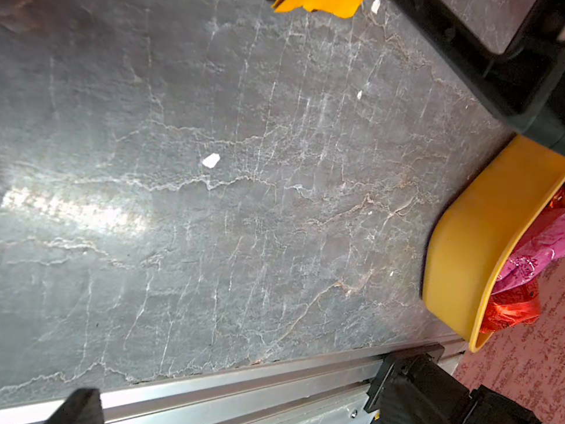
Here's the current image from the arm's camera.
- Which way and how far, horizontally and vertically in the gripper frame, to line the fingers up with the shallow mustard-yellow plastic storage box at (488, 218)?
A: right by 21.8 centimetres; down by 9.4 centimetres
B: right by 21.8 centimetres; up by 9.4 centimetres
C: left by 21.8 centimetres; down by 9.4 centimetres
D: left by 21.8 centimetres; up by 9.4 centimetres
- A
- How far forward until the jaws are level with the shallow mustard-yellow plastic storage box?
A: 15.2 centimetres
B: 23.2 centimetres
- B
